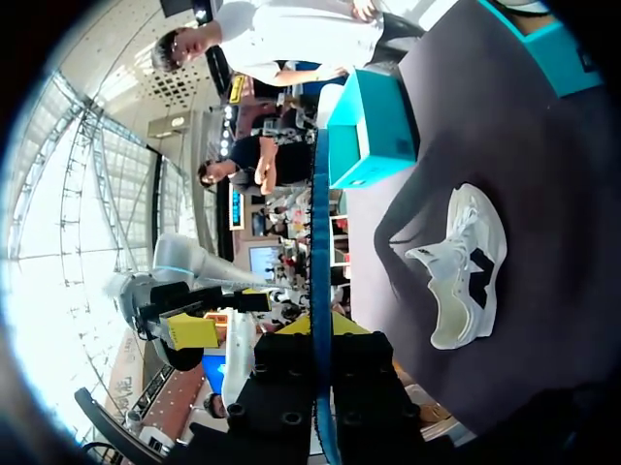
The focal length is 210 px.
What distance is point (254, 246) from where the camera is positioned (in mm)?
6665

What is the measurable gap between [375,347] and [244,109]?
653.3 centimetres

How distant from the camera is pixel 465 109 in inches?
10.73

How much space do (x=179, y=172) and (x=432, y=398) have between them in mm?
6964

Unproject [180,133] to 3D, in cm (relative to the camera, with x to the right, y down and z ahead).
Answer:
(-430.6, -317.5, 443.2)

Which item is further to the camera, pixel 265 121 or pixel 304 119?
pixel 265 121

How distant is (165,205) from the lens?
4.79 m

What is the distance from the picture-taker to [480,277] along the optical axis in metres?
0.25

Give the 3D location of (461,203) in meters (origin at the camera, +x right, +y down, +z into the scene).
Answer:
(0.231, -0.058, 0.284)

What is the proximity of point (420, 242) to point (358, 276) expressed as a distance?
0.50 metres

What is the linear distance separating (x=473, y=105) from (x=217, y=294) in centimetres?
53.3

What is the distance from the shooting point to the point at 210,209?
20.433ft

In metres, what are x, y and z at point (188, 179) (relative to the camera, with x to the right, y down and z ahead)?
(-4.115, -1.789, 5.057)

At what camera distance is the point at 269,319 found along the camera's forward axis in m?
4.49

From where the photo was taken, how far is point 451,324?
287 mm

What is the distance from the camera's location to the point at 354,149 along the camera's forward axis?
2.634 feet

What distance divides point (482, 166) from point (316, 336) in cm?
39.2

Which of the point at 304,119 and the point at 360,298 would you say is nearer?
the point at 360,298

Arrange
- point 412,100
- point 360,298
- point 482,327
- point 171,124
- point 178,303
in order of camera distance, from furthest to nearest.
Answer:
point 171,124
point 360,298
point 412,100
point 482,327
point 178,303

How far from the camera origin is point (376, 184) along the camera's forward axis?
2.319 feet

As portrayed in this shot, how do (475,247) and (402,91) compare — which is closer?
(475,247)

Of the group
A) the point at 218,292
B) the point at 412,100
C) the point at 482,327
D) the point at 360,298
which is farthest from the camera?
the point at 360,298

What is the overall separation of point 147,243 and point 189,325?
593.2 centimetres
